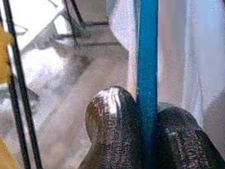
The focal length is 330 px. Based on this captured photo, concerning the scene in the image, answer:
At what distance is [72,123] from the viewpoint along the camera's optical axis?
1004 millimetres

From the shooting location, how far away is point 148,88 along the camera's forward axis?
89mm

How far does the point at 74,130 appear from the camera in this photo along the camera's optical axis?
985mm

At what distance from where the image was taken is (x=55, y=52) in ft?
4.189

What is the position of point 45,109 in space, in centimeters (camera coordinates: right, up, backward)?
(-21.7, -8.0, -106.8)

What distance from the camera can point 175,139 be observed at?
0.238ft

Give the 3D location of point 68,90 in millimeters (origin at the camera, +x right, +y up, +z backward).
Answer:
(-150, -21, -1117)

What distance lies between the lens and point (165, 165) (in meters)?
0.069

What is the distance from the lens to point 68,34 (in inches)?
52.53

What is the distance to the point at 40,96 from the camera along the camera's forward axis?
3.634 feet

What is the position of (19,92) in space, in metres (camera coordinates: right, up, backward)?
(-0.232, -0.022, -0.835)

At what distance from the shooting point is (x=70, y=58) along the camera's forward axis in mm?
1241

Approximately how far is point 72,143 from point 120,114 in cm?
89.5
